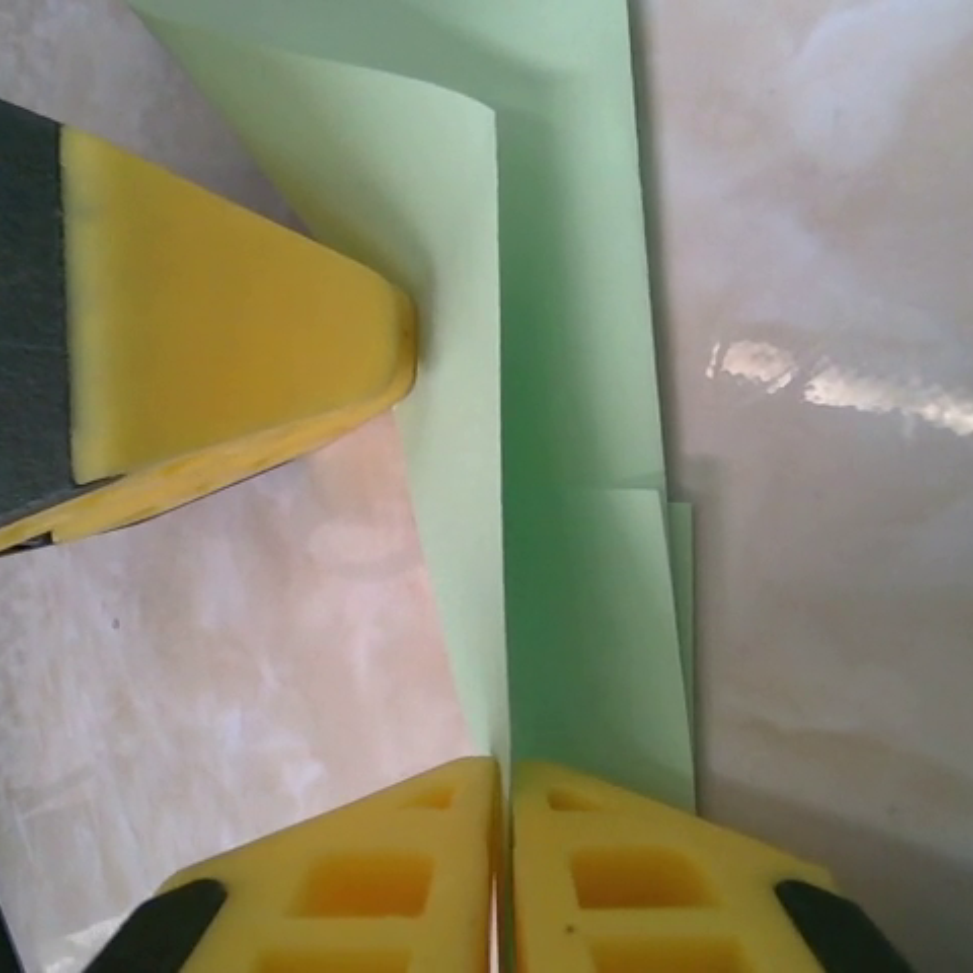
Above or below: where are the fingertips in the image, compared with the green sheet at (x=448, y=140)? below
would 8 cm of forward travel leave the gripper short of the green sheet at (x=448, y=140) nope
